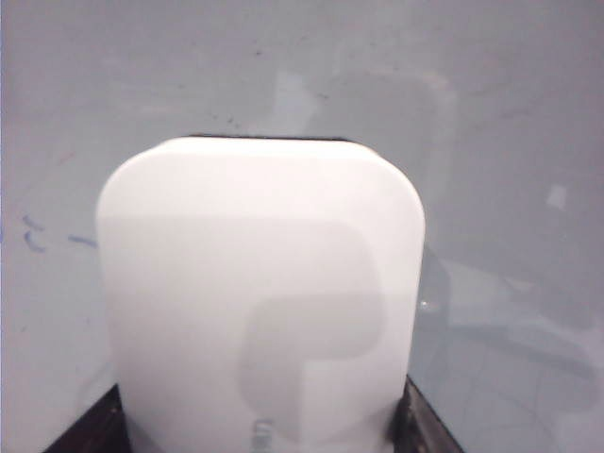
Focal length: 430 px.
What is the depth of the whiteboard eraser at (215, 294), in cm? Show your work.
Physical size ≈ 5.3 cm
Edge pixels: (107, 294), (416, 294)
Size in the image = 416 − 107 = 309 px
Distance from the camera = focal length × physical size / size in the image = 430 × 5.3 / 309 = 7.4 cm
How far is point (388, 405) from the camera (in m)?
0.084
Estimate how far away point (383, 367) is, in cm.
8.0
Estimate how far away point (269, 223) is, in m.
0.070
